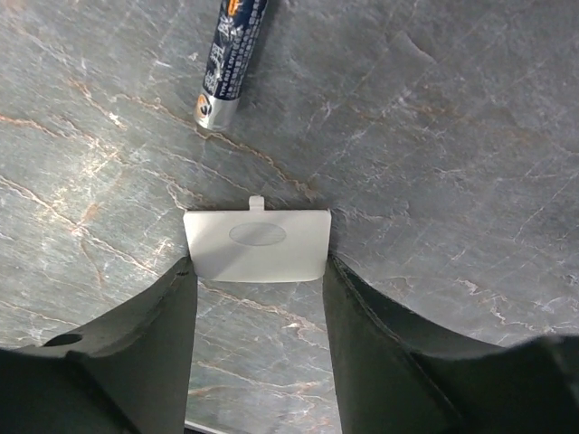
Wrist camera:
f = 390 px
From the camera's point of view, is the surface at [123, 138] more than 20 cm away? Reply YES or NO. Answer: NO
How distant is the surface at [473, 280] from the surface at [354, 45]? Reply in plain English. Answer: The distance from the surface at [354, 45] to the surface at [473, 280] is 11.3 cm.
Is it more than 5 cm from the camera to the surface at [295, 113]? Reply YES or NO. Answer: YES
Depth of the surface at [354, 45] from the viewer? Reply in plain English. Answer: The surface at [354, 45] sits 9.2 cm from the camera.
